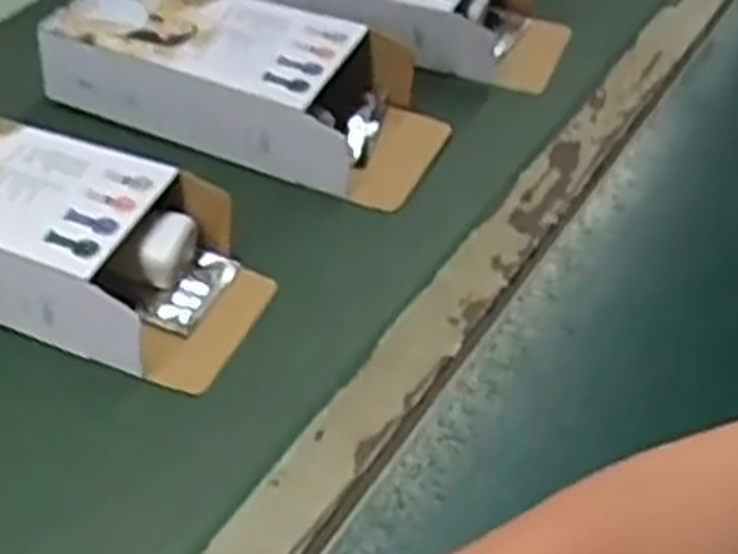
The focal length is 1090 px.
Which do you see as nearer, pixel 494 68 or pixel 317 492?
pixel 317 492

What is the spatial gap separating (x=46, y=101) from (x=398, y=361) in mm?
327

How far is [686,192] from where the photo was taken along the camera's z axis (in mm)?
701

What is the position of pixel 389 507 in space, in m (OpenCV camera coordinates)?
(0.009, 0.108, 0.507)

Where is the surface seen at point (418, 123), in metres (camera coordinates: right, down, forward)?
(0.032, -0.103, 0.740)

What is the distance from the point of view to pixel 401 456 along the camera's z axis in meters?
0.526

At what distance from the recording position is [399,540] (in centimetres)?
49.4

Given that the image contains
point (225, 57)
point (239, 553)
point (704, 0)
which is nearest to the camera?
point (239, 553)

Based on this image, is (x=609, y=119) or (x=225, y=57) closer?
(x=225, y=57)

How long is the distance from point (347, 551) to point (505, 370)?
0.473 ft

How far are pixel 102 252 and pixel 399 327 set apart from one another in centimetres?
16.3

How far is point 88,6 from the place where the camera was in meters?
0.721

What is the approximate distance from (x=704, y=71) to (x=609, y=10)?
69.5cm

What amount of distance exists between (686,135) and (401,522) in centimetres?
37.4

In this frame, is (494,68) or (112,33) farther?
(494,68)

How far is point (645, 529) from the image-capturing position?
38.3 centimetres

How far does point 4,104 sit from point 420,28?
11.71 inches

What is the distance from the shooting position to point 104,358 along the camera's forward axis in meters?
0.565

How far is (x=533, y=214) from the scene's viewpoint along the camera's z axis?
26.37 inches

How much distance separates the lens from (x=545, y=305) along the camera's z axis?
24.22 inches

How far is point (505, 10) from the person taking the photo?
2.819 ft

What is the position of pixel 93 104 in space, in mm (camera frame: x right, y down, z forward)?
(-183, -114, 719)

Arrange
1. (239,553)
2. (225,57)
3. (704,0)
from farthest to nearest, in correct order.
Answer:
1. (704,0)
2. (225,57)
3. (239,553)
